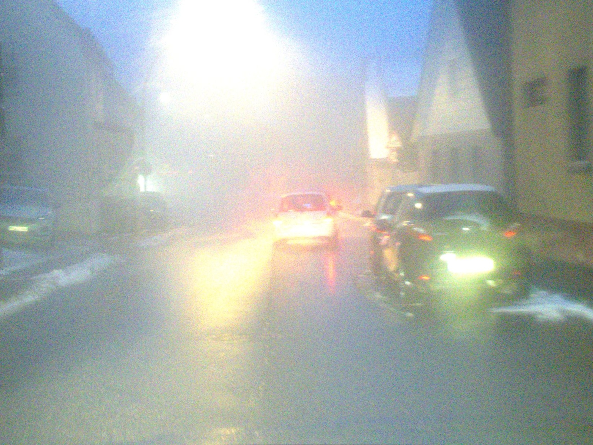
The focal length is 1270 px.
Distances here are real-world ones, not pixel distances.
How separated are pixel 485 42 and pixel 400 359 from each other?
20558 mm

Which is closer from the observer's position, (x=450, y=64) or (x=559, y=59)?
(x=559, y=59)

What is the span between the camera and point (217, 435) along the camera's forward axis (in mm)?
8099

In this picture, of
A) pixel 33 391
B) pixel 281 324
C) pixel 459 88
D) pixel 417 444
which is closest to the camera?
pixel 417 444

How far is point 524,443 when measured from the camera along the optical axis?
25.0ft

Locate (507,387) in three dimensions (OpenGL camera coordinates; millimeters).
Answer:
(1622, -1260, -9747)

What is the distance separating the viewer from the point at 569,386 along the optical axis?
9522mm

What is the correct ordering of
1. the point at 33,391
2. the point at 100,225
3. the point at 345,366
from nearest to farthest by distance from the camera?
the point at 33,391 < the point at 345,366 < the point at 100,225

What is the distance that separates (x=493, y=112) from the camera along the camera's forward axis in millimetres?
30971

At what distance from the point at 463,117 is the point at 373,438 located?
26.1m

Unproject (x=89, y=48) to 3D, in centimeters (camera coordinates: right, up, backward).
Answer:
(-681, 568, -4177)

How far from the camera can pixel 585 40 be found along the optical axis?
1948cm

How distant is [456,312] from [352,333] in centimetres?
256

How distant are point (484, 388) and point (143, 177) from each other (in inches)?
1441

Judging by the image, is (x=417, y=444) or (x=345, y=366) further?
(x=345, y=366)

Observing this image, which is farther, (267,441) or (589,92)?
(589,92)

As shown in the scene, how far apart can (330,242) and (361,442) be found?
76.7ft

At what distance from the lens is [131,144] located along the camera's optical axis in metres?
47.2

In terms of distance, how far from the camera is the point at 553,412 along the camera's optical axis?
8430 millimetres

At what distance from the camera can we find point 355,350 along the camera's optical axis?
39.5 ft

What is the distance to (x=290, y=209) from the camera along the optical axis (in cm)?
3131

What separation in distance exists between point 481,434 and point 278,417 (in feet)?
4.88

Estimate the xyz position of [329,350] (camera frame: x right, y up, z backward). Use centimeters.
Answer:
(32, -123, -1222)
